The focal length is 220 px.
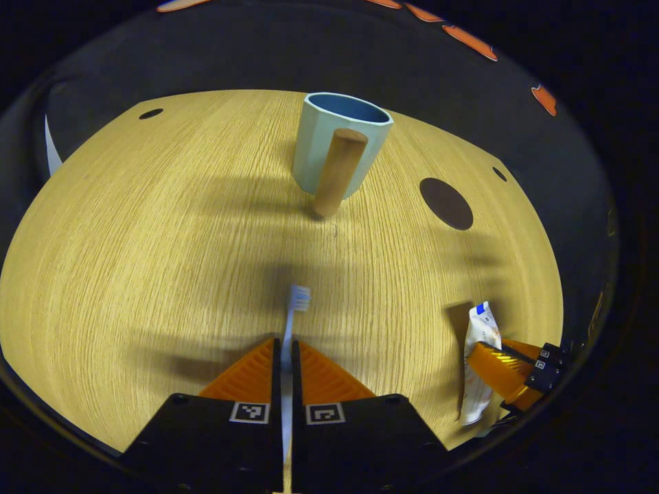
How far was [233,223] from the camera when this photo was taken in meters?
0.19

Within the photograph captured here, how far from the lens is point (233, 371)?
8.4 centimetres

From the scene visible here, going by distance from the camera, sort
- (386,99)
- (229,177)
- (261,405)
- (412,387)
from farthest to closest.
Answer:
(386,99) > (229,177) > (412,387) > (261,405)

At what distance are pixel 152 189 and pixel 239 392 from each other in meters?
0.25

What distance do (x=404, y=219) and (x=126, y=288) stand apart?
30.1cm

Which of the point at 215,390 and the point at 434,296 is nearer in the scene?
the point at 215,390

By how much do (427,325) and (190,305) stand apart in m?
0.21

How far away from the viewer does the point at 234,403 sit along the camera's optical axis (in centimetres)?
5.6

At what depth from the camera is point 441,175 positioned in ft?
1.08

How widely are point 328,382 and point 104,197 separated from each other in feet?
1.08

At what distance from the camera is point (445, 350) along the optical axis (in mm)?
177

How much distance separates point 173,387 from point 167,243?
5.77 inches

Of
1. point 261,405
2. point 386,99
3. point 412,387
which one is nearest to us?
point 261,405

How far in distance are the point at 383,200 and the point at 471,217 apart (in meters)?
0.17

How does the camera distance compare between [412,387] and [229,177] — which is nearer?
[412,387]

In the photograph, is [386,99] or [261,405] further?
[386,99]

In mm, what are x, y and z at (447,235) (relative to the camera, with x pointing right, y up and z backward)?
(153, 17, -253)

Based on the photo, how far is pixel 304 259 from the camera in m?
0.19

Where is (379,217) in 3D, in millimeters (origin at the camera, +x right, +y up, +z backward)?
(57, 37, -238)

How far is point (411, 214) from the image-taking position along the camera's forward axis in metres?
0.26

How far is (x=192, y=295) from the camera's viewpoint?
0.15 m

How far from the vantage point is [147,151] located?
0.21 m

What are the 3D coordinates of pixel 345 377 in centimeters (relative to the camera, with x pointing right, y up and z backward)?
(1.1, -7.1, -8.9)
